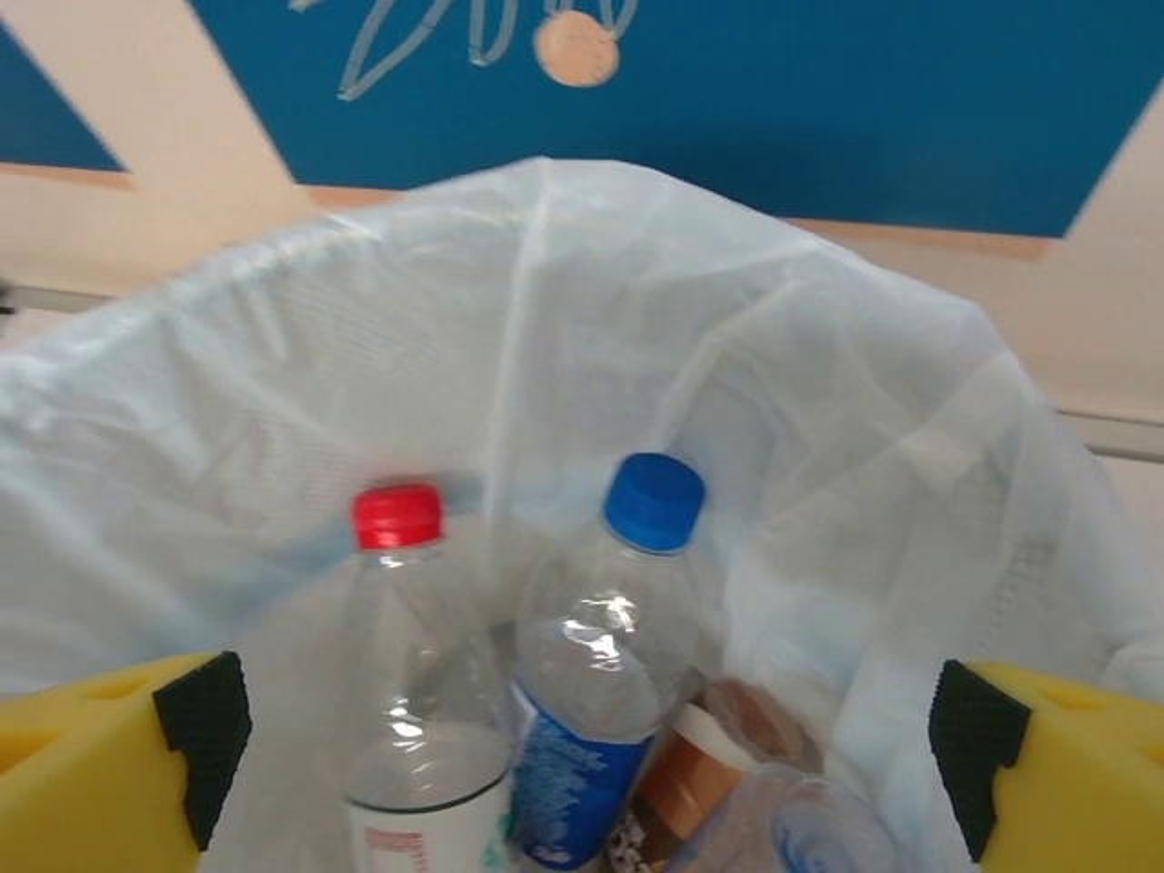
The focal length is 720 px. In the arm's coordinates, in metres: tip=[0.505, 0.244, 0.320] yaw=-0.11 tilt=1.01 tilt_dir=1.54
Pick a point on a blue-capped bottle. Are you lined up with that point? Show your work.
Blue-capped bottle: at (599, 672)
Spot straight below the gripper: (647, 801)
Error right in the picture ≈ -0.013 m
Error up in the picture ≈ 0.035 m
Picture right, in the arm's axes = (cos(yaw), sin(yaw)) = (cos(-0.11), sin(-0.11)) = (0.994, -0.110)
Picture up, in the arm's axes = (-sin(yaw), cos(yaw)) = (0.110, 0.994)
Move = error right × picture right + error up × picture up = -0.013 × (0.994, -0.110) + 0.035 × (0.110, 0.994) = (-0.009, 0.036) m
Goal = tip + move = (0.505, 0.244) + (-0.009, 0.036) = (0.496, 0.280) m
Length of the move = √((-0.009)² + 0.036²) = 0.037 m
Lined up (within 0.02 m)? 0.037 ≥ 0.02, so no
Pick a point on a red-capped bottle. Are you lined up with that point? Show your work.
Red-capped bottle: at (408, 730)
Spot straight below the gripper: (647, 801)
Error right in the picture ≈ -0.079 m
Error up in the picture ≈ 0.018 m
Picture right, in the arm's axes = (cos(yaw), sin(yaw)) = (cos(-0.11), sin(-0.11)) = (0.994, -0.110)
Picture up, in the arm's axes = (-sin(yaw), cos(yaw)) = (0.110, 0.994)
Move = error right × picture right + error up × picture up = -0.079 × (0.994, -0.110) + 0.018 × (0.110, 0.994) = (-0.077, 0.027) m
Goal = tip + move = (0.505, 0.244) + (-0.077, 0.027) = (0.428, 0.271) m
Length of the move = √((-0.077)² + 0.027²) = 0.082 m
Lined up (within 0.02 m)? 0.082 ≥ 0.02, so no
